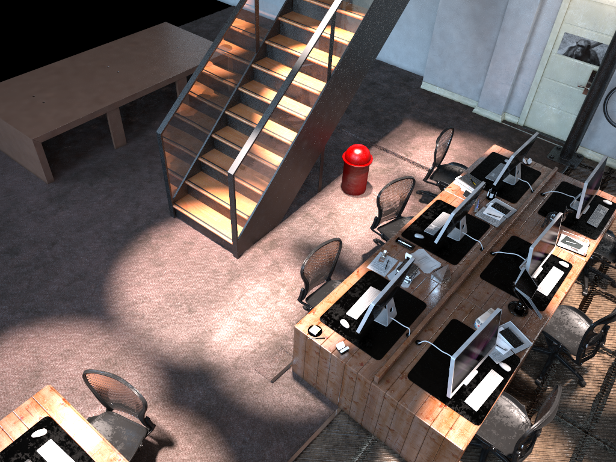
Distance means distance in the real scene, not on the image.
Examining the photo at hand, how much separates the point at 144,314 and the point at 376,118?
5160mm

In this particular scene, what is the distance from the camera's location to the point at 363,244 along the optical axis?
675 cm

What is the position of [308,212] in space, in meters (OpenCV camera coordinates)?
(0.01, -0.25, 7.14)

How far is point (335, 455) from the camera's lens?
4.78 metres

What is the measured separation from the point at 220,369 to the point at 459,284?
2517mm

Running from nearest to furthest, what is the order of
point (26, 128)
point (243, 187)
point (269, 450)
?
point (269, 450), point (243, 187), point (26, 128)

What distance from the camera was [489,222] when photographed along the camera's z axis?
6046 millimetres

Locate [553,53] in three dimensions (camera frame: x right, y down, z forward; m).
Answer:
(3.75, -2.71, 8.14)

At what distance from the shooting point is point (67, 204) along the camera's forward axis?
277 inches

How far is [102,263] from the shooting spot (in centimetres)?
629

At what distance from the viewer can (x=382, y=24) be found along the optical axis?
6710mm

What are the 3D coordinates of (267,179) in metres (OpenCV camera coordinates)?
(-0.47, -0.60, 6.24)

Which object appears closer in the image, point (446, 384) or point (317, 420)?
point (446, 384)

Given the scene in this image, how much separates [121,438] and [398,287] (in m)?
2.64

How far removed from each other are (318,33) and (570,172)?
4748 mm

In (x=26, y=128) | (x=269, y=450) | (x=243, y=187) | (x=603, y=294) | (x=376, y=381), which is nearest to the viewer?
(x=376, y=381)

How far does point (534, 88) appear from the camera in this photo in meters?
8.57

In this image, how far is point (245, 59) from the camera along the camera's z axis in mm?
6680

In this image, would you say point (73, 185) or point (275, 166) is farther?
point (73, 185)

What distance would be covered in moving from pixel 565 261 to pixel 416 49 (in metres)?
5.73

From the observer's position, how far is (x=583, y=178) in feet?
26.3

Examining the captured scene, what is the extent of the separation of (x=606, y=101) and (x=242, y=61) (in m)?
5.24
